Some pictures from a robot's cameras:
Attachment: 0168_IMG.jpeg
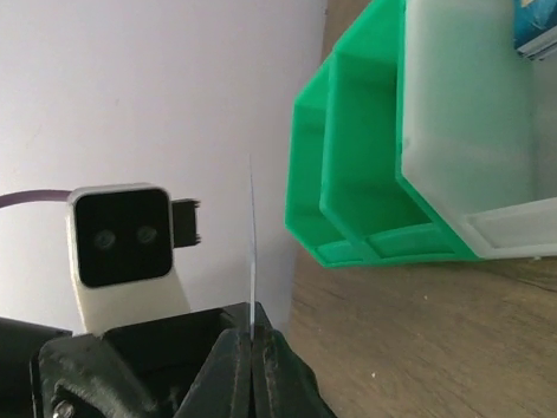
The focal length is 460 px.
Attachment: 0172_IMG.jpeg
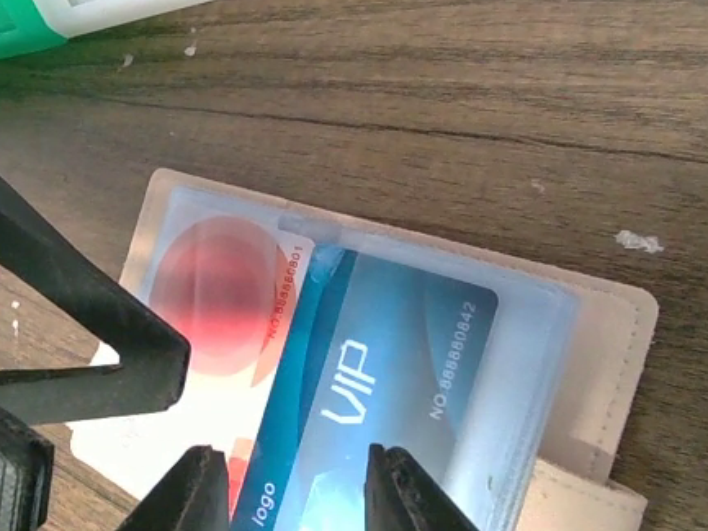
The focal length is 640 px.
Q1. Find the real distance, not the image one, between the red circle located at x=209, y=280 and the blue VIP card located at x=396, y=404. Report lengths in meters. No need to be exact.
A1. Approximately 0.07 meters

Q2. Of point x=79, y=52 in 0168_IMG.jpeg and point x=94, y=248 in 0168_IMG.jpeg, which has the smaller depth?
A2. Point x=94, y=248 in 0168_IMG.jpeg

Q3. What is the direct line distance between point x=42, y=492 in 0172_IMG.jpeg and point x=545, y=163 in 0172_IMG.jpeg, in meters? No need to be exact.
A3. Approximately 0.13 meters

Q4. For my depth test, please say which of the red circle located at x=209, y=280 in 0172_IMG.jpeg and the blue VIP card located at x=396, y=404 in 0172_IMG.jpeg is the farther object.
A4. The red circle

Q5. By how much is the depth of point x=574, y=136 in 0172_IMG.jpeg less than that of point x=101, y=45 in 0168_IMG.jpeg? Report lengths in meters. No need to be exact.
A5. 0.52 meters

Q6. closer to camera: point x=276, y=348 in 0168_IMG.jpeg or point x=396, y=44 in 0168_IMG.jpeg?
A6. Point x=276, y=348 in 0168_IMG.jpeg

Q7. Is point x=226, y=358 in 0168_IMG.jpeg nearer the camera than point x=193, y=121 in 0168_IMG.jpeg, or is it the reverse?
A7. Point x=226, y=358 in 0168_IMG.jpeg

